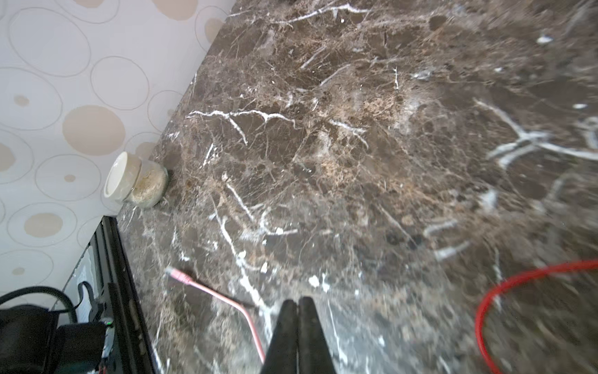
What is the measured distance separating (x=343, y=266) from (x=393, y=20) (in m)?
0.25

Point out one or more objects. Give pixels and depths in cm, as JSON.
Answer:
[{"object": "small lidded jar", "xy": [134, 180], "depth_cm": 39.3}]

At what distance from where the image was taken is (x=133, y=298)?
393 millimetres

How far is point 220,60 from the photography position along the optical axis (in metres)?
0.47

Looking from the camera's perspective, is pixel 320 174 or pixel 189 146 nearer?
pixel 320 174

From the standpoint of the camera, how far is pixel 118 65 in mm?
491

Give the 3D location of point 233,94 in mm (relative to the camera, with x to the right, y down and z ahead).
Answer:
(-115, -152, 404)

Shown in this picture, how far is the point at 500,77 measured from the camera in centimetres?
17.9

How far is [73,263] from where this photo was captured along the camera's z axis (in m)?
0.59

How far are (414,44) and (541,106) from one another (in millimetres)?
120

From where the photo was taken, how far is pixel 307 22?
342 millimetres

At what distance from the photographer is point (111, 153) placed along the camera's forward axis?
1.789ft

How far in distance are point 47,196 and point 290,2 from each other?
2.043 ft

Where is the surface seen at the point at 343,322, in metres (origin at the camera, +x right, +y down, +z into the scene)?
(0.036, 0.102, 0.195)

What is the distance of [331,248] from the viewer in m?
0.22

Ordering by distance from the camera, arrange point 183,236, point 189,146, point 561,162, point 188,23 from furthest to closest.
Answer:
point 188,23, point 189,146, point 183,236, point 561,162

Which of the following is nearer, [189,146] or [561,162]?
[561,162]

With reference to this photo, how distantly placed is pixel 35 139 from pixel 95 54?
196 mm
